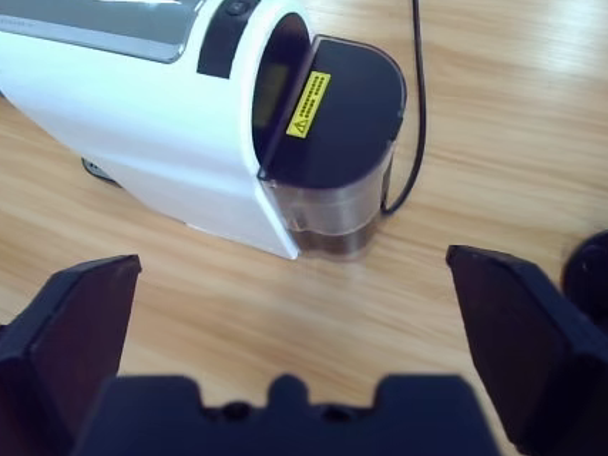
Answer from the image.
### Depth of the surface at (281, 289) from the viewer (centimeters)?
40.2 cm

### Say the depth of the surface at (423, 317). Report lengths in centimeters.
37.5 cm

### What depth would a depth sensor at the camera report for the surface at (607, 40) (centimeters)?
44.7 cm

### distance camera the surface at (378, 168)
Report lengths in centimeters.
25.0 cm

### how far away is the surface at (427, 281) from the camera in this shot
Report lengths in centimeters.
38.6 cm

